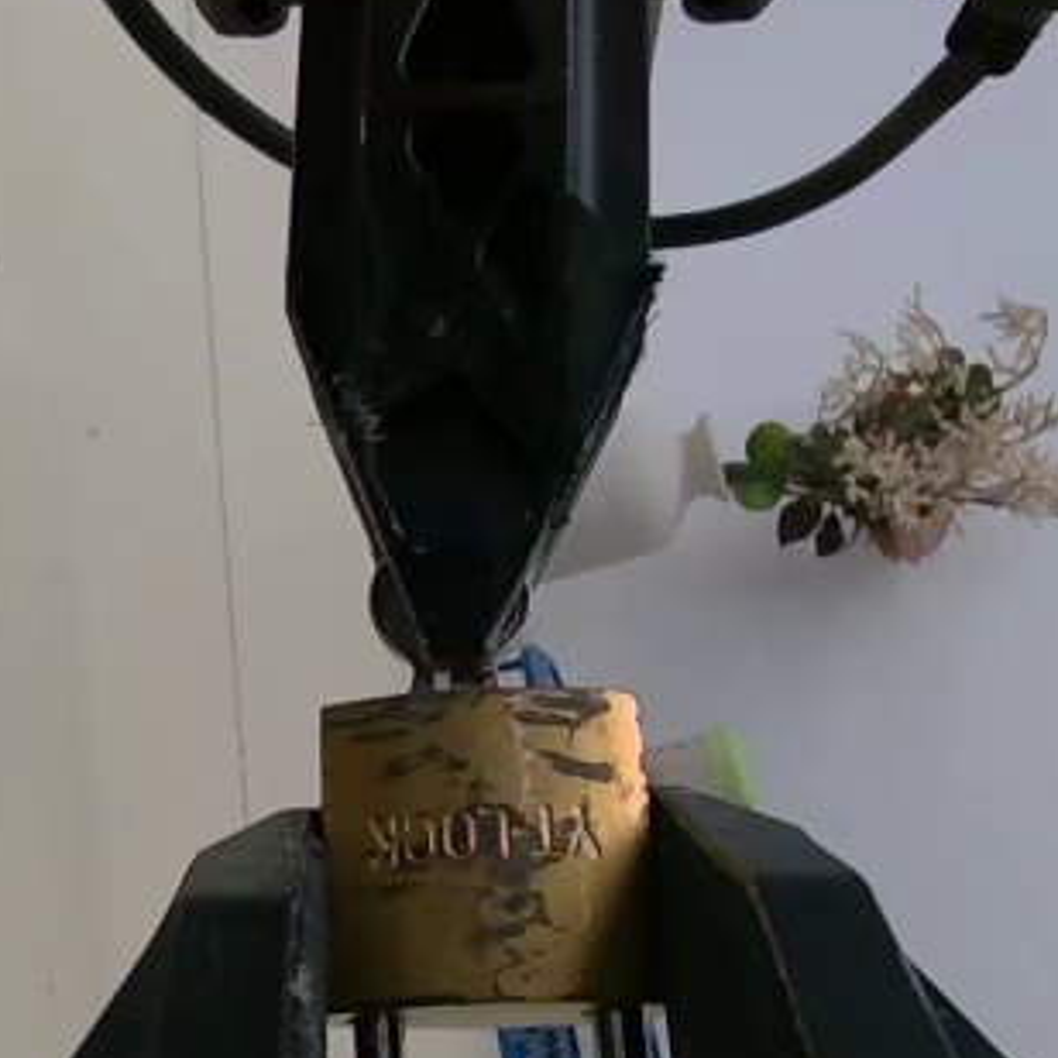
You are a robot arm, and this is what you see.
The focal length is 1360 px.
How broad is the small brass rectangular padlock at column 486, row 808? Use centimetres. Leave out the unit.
2.2
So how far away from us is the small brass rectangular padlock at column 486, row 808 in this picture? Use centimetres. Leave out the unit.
9.6
